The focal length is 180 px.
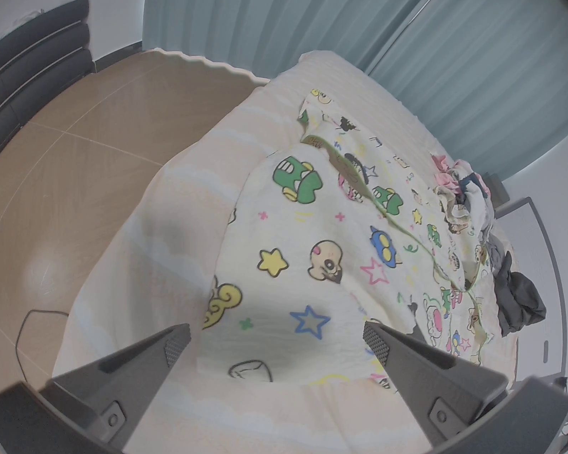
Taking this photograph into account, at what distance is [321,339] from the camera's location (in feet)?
0.360

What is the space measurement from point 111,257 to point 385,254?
24.2 cm

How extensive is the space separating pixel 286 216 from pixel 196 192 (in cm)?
7.9

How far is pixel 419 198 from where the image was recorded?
0.323 meters

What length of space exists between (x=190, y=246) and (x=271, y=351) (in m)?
0.090

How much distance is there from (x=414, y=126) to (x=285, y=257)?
94.9 centimetres

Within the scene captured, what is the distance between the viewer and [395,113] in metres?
0.607

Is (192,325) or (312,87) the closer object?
(192,325)

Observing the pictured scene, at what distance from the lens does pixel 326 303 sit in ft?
0.416

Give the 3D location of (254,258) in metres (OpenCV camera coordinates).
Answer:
(-0.022, 0.023, 0.131)

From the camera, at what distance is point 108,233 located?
1.385 feet

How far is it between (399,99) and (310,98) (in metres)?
1.234

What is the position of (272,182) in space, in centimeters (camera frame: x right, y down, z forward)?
(-1.0, -4.1, 16.6)

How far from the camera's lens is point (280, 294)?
121 mm

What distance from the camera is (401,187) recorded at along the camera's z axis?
239mm

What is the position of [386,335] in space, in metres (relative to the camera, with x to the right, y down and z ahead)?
(0.047, 0.048, 0.069)

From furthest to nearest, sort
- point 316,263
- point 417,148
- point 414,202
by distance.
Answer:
point 417,148 > point 414,202 > point 316,263

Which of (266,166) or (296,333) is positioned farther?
(266,166)

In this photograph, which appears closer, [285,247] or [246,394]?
[246,394]

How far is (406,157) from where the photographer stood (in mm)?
404

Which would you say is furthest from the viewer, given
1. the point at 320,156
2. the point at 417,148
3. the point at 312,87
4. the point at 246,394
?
the point at 417,148

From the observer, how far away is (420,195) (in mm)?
335

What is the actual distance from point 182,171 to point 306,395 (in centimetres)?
20.7
